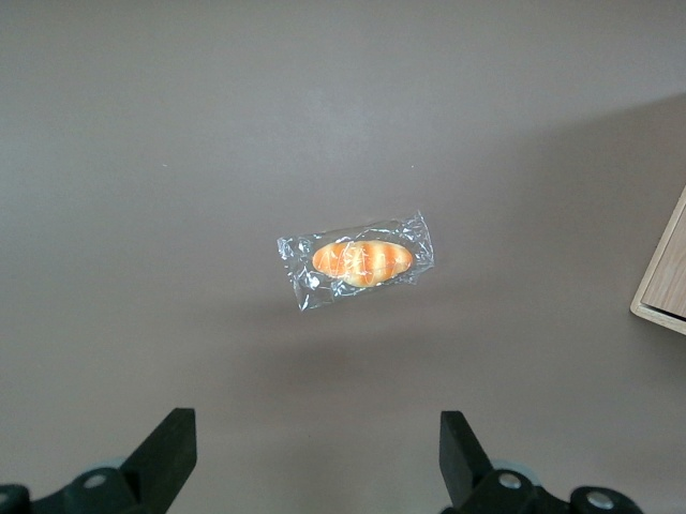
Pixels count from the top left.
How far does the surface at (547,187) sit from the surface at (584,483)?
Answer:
Roughly 17.5 inches
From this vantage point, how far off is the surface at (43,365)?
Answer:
Roughly 22.8 inches
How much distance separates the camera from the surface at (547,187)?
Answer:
Roughly 22.1 inches
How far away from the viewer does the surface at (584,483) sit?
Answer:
Roughly 24.3 inches
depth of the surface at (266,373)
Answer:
Roughly 23.0 inches
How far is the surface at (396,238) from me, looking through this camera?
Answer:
Roughly 22.0 inches
